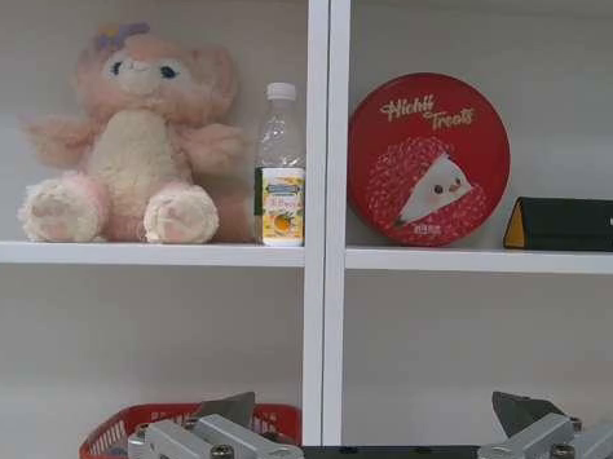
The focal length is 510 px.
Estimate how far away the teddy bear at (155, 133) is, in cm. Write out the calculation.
Physical size ~ 24.3 cm
Opposite edges: (26, 131), (242, 135)
Apparent size = sqrt((242 - 26)**2 + (135 - 131)**2) = 216 px
Depth = focal length * physical size / apparent size = 510 * 24.3 / 216 = 57.4 cm
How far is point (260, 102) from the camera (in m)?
0.69
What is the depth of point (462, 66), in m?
0.70
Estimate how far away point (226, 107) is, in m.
0.65
